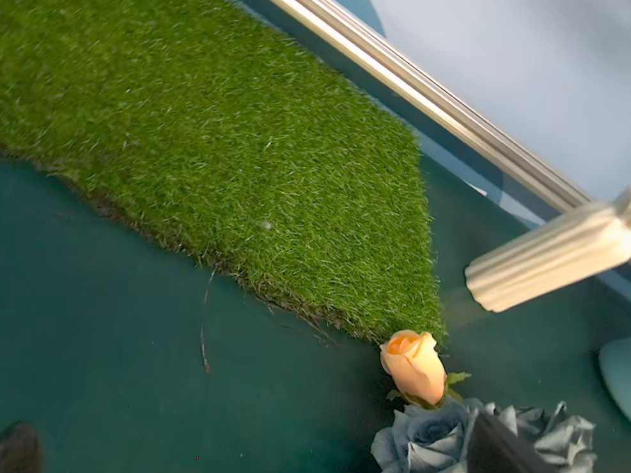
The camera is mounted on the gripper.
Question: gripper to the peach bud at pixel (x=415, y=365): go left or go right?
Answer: right

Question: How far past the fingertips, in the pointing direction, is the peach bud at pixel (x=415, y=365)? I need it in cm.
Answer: 17.3

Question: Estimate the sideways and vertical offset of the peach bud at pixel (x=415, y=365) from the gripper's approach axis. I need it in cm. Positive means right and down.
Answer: (12.5, 18.2)

